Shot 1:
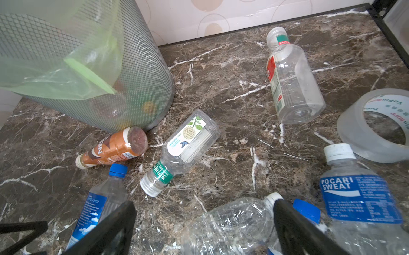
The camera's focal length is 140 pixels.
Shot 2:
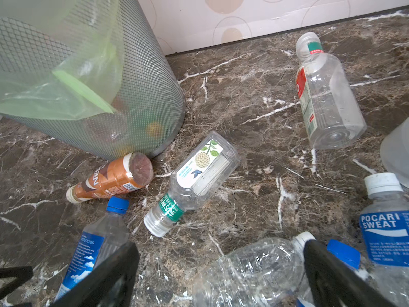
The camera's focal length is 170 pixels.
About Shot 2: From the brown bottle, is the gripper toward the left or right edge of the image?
Right.

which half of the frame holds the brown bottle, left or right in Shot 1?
Left.

